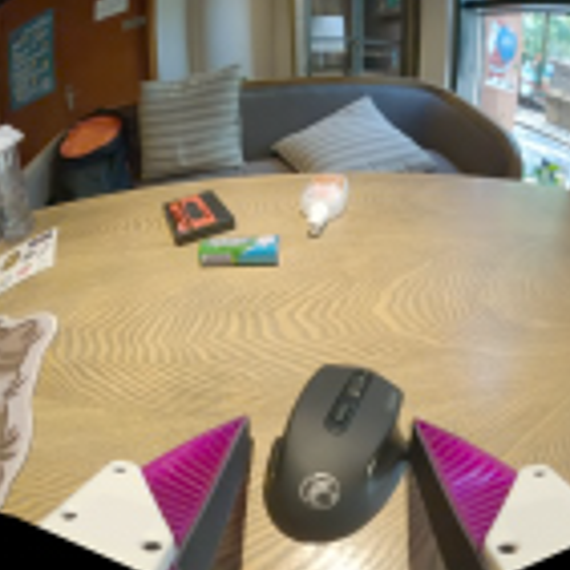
Next: the round wooden table at (x=483, y=313) or the spot at (x=523, y=135), which is closer to the camera?
Answer: The round wooden table at (x=483, y=313).
Give me the range from the camera to the spot at (x=155, y=139).
Answer: Approx. 127.6 centimetres.
depth from camera for the spot at (x=46, y=418)
Answer: Approx. 22.8 centimetres.
How far does the spot at (x=515, y=280) lie from the point of view of this shot?
Answer: Approx. 32.4 centimetres.
For the spot at (x=70, y=305) and the dark book at (x=196, y=220), whose distance to the camera is larger?
Answer: The dark book at (x=196, y=220).
Less than 250 centimetres between the lens and the spot at (x=309, y=107)?
Answer: Yes.
Estimate the distance between the camera and the spot at (x=470, y=454).
Answer: Approx. 10.8 centimetres.
From the spot at (x=70, y=305), how far is the round wooden table at (x=483, y=313)?
Answer: Approx. 43.2 centimetres.
